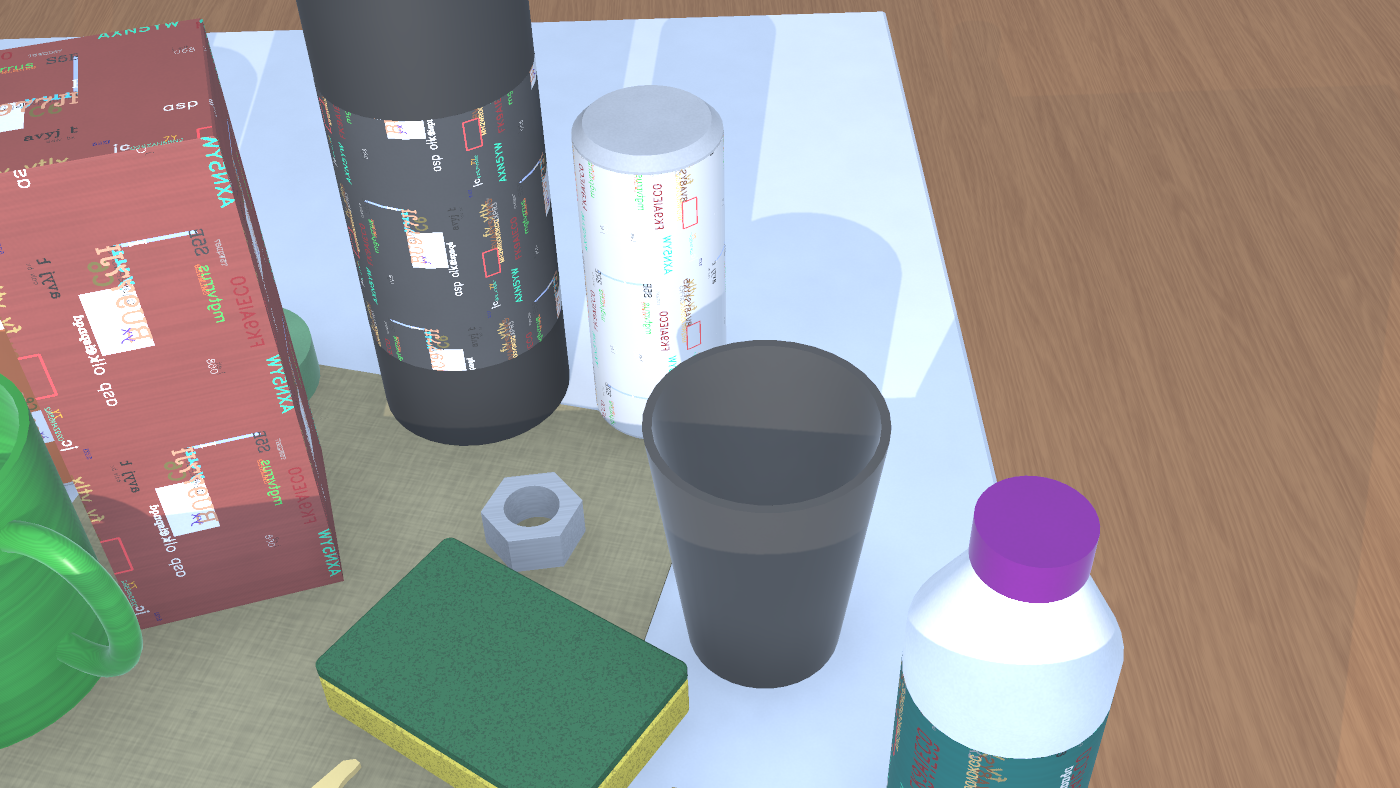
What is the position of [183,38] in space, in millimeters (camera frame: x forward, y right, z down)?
(445, -156, -108)

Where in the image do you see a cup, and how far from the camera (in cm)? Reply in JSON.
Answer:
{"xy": [765, 452], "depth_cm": 50.0}

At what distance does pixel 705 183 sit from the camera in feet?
1.662

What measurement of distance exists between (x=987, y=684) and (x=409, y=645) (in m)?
0.203

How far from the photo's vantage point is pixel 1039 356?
1.818 m

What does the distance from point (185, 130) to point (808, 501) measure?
0.203 m

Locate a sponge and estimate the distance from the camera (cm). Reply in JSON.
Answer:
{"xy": [502, 680], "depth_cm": 47.1}

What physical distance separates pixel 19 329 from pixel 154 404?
4.7 centimetres

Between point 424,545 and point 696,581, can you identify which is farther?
point 424,545

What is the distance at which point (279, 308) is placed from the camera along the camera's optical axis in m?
0.515

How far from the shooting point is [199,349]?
449 millimetres

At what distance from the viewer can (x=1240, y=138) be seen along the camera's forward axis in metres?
2.160

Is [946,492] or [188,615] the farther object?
[946,492]

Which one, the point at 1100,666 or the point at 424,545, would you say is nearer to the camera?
the point at 1100,666

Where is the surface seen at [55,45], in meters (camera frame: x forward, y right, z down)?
(0.444, -0.194, -0.105)

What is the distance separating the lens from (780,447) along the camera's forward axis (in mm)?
498

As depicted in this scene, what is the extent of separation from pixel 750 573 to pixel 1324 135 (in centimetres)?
198.6

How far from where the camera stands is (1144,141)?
2.160 metres

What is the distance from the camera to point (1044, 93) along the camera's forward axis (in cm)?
226.2
